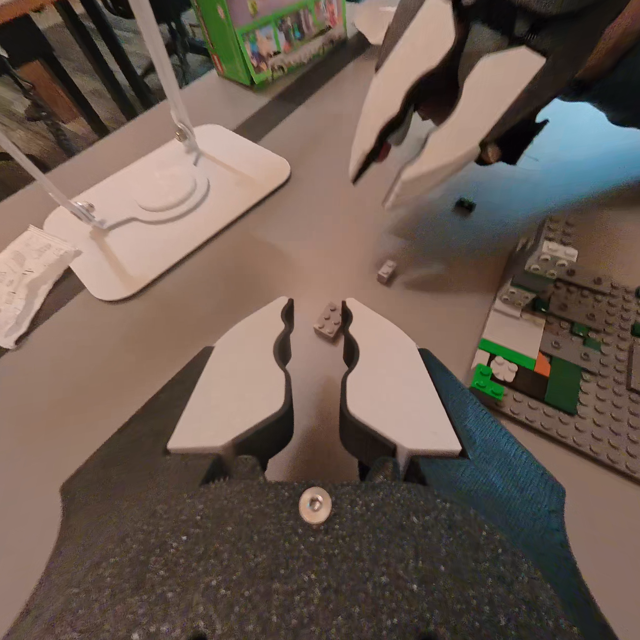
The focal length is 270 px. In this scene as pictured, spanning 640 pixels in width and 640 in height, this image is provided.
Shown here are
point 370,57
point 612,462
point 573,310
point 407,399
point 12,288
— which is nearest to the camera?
point 407,399

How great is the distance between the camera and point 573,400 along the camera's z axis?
0.156m

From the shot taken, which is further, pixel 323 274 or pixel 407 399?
pixel 323 274

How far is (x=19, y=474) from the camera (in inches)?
6.71

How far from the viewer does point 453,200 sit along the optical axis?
0.817ft

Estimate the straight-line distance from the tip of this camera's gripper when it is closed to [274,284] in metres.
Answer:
0.090

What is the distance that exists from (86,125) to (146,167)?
2.252 metres

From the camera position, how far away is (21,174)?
155.2cm

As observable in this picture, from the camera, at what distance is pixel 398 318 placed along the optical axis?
0.199m

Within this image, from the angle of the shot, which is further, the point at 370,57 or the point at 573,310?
the point at 370,57

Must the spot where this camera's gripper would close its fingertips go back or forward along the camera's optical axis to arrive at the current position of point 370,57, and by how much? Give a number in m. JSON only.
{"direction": "forward", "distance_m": 0.248}

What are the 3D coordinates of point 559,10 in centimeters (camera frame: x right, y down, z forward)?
(10.6, -13.7, 11.9)

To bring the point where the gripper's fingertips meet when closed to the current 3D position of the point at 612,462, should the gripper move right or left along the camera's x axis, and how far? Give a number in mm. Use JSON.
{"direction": "right", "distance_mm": 157}

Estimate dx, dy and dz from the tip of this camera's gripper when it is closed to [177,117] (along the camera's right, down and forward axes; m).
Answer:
(-0.149, -0.205, 0.141)

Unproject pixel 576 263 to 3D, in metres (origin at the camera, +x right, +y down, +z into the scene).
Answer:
(0.198, -0.043, 0.207)

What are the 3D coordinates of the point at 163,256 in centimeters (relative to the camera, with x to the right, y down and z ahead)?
(-14.0, -5.7, 24.1)

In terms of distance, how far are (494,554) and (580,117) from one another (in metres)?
0.432

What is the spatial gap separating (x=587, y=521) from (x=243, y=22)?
0.548m

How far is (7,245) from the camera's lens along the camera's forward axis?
271mm

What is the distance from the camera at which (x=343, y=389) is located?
3.09 inches

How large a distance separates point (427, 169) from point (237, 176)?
0.211 m

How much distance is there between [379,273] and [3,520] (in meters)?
0.285

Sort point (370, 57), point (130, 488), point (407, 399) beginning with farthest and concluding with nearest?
point (370, 57)
point (407, 399)
point (130, 488)

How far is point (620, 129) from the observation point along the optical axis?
0.273 meters

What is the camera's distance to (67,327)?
0.720 feet

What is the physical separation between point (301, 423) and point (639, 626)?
0.580ft

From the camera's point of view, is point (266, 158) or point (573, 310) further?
point (266, 158)
